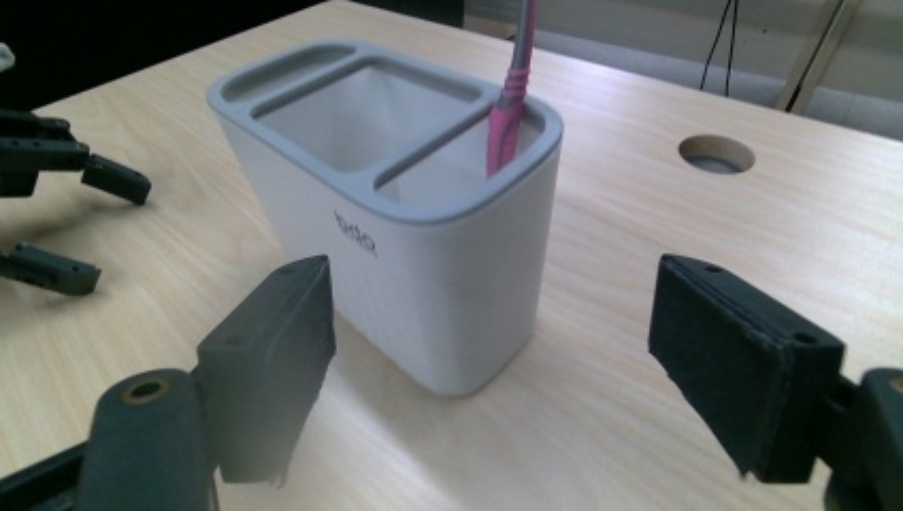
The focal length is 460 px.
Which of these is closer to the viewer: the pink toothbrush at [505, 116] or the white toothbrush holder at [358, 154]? pink toothbrush
